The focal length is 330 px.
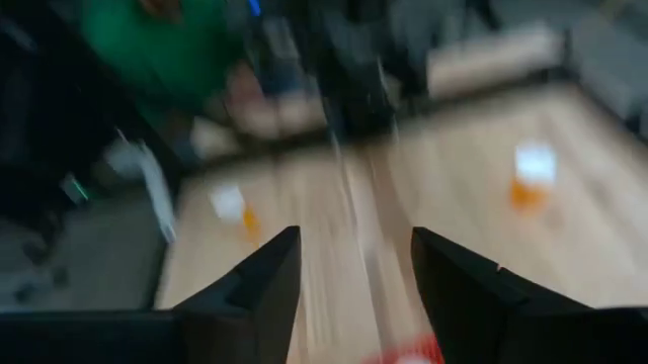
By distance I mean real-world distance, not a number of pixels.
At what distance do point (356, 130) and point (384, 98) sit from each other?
7.4 cm

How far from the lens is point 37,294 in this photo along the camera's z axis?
55.2 cm

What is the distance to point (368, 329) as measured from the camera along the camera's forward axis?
0.39 metres

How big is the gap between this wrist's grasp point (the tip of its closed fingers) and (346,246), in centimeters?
36.6

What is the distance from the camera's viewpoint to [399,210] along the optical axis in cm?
48.3

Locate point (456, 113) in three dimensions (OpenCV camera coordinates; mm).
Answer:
(221, -121, 577)

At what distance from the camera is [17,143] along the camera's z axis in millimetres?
548

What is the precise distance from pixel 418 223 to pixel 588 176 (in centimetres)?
23.8

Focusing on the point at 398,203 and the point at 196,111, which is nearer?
the point at 398,203

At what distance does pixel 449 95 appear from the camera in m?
0.59

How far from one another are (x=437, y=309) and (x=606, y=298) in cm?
38.9

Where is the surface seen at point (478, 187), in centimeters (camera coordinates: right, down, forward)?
(21.5, 0.7, 47.5)

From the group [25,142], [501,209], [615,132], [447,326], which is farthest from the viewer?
[25,142]

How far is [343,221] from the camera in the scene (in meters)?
0.49

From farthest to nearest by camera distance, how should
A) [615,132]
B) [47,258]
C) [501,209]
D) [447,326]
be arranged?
[47,258] → [615,132] → [501,209] → [447,326]

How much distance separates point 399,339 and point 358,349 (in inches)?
1.90

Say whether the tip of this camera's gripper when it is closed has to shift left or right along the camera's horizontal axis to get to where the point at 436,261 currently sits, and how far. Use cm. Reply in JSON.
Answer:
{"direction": "right", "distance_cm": 1.7}

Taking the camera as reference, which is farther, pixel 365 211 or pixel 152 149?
pixel 152 149

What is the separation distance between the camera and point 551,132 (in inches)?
19.78

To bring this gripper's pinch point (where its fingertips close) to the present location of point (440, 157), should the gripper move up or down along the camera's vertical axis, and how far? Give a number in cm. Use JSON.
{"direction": "up", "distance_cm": 5.9}

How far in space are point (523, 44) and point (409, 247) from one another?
477mm

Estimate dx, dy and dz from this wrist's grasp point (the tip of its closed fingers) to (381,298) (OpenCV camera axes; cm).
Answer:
(5.3, 12.7, 30.1)

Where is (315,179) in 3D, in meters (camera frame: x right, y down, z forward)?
(-0.025, -0.005, 0.562)

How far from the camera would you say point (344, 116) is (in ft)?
1.94

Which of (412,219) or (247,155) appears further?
(247,155)

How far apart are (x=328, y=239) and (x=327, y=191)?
0.09 meters

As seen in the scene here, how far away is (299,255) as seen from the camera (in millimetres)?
98
